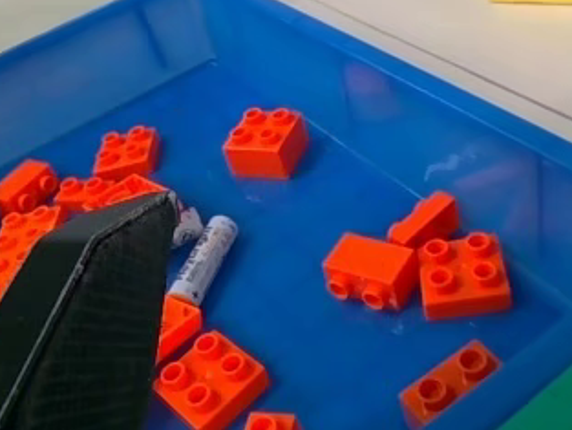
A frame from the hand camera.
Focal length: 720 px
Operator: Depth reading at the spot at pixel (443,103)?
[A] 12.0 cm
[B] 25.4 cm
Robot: [B]
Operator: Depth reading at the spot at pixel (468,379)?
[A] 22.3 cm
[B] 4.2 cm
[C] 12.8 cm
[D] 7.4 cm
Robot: [A]
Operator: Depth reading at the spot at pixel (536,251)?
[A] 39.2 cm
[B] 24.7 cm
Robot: [B]
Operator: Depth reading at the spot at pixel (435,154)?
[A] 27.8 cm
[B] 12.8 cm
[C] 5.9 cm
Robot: [A]
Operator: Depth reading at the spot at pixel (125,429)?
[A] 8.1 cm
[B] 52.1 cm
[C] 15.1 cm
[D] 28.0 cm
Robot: [A]
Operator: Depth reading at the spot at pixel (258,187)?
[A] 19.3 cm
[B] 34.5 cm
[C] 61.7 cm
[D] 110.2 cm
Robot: [B]
